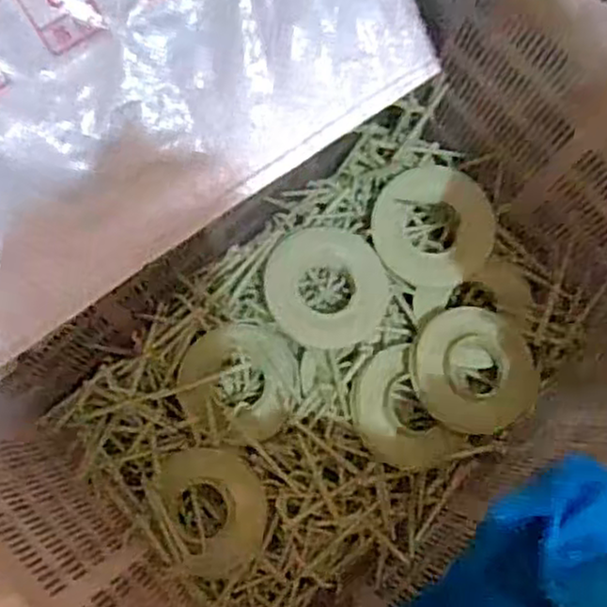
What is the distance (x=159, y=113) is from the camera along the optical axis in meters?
0.55

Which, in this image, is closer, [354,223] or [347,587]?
[347,587]

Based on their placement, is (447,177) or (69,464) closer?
(69,464)

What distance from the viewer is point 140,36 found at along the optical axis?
0.54 meters

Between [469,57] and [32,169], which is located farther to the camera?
[469,57]

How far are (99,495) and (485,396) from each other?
1.363 feet

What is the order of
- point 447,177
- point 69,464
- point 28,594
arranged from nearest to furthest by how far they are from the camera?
1. point 28,594
2. point 69,464
3. point 447,177

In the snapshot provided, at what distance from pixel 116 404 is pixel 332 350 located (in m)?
0.24

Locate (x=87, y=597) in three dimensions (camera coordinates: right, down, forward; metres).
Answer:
(-0.179, 0.244, 0.560)

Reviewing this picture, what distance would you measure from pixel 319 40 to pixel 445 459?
1.360 ft

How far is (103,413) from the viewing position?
2.439 ft

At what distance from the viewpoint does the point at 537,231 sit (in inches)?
30.10

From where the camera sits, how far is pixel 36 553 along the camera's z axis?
549 millimetres

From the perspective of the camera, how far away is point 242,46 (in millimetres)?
566

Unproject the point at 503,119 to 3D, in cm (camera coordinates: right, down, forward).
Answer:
(19.9, -18.2, 73.4)

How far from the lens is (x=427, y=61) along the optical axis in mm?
609

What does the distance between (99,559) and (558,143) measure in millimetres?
587

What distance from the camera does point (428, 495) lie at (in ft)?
2.36

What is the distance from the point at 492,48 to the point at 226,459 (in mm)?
478

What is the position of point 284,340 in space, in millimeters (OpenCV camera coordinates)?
(-21, 42, 770)

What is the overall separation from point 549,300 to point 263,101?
0.38 m

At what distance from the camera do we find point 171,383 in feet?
2.44

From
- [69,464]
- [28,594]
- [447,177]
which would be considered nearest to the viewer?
[28,594]
